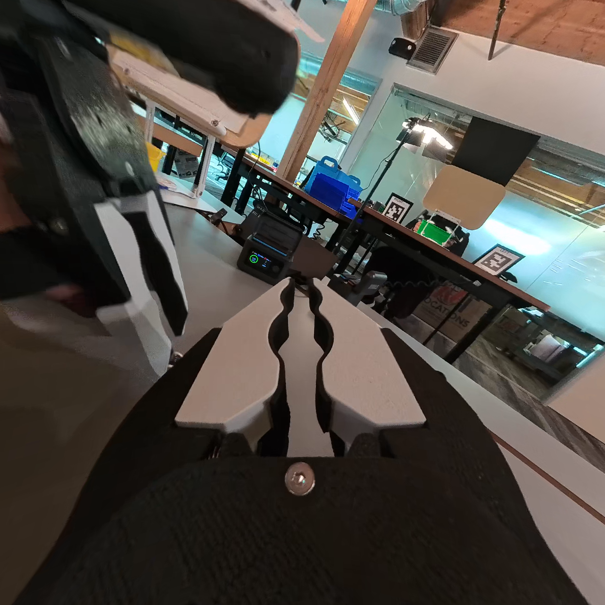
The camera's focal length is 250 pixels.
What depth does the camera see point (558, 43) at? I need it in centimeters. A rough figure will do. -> 255 cm, roughly.
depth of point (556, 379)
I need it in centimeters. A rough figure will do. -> Roughly 318 cm.
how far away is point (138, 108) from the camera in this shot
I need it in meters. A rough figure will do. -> Close to 0.66 m.
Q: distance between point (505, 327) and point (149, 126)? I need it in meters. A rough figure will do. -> approx 4.52 m
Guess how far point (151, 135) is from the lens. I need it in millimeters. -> I'd say 559 mm.
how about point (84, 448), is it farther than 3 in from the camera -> Yep
